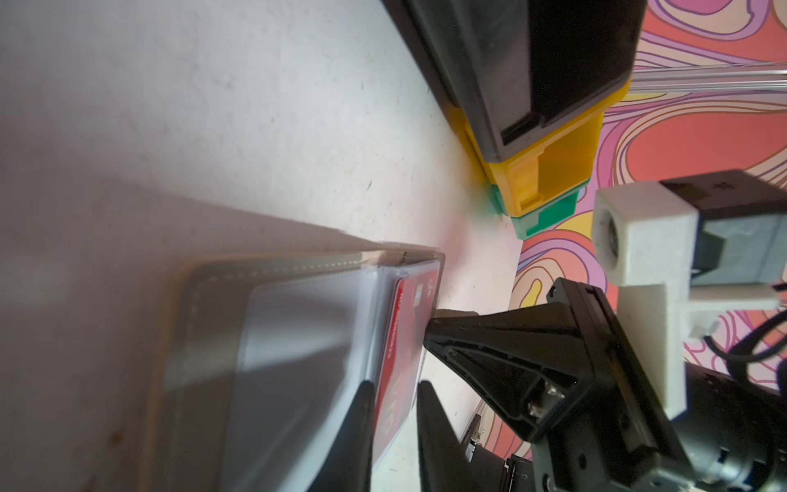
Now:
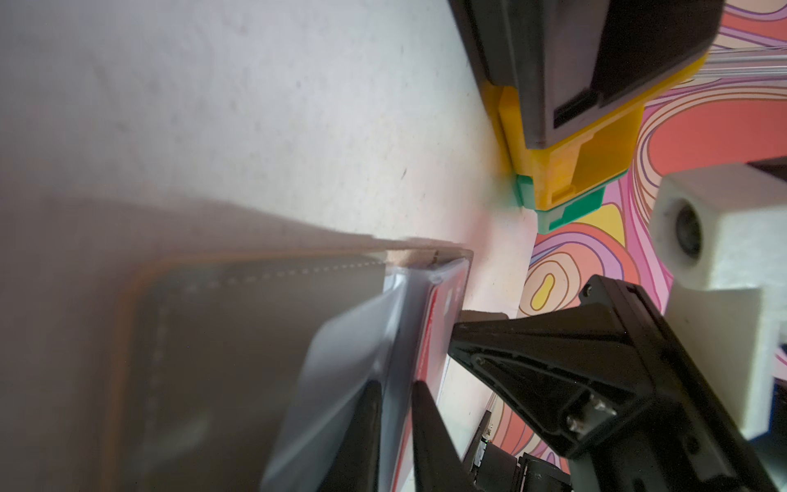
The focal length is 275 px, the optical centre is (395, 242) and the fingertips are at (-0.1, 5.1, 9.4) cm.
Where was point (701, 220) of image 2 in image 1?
[617, 228]
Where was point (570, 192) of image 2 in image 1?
[538, 200]
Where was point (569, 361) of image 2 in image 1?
[525, 351]
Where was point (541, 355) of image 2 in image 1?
[502, 346]
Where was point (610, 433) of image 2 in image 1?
[562, 416]
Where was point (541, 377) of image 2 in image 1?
[509, 369]
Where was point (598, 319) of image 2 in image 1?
[554, 315]
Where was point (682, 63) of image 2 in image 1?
[608, 90]
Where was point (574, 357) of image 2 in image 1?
[530, 347]
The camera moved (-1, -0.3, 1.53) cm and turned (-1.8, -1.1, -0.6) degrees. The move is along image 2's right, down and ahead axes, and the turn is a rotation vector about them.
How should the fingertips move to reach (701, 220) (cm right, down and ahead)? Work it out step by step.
Match in image 1: (617, 228)
Lens distortion: small
Corrected for the turn = (617, 228) rotated by (1.8, 1.1, 0.6) degrees = (626, 221)
Disparity in x = 626 - 701 = -75 px
Pixels from centre = 626 - 395 = 231 px
Depth = (focal length × move right - pixels from centre × move ahead) / disparity = (275 × (-1) - 231 × 1.53) / (-75) = (-275 - 353.43) / (-75) = -628.43 / (-75) = 8.4 cm
Right of the camera = (x - centre x) × depth / focal length = (701 - 395) × 8.4 / 275 = 9.3 cm
Down from the camera = (y - centre y) × depth / focal length = (220 - 242) × 8.4 / 275 = -0.7 cm
From the fingertips = (right, down, depth) - fingertips = (9.3, -0.7, 8.4) - (-0.1, 5.1, 9.4) = (9.4, -5.8, -1.0) cm
Between the fingers? no
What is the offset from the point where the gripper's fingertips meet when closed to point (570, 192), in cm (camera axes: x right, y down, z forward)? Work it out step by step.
Match in image 1: (538, 200)
Lens distortion: small
Corrected for the turn = (538, 200) rotated by (1.8, 1.1, 0.6) degrees = (546, 192)
Disparity in x = 546 - 570 = -24 px
Pixels from centre = 546 - 395 = 151 px
Depth = (focal length × move right - pixels from centre × move ahead) / disparity = (275 × (-1) - 151 × 1.53) / (-24) = (-275 - 231.03) / (-24) = -506.03 / (-24) = 21.1 cm
Right of the camera ≈ 13.4 cm
Down from the camera ≈ -3.6 cm
From the fingertips = (right, down, depth) - fingertips = (13.4, -3.6, 21.1) - (-0.1, 5.1, 9.4) = (13.5, -8.7, 11.7) cm
Between the fingers? no
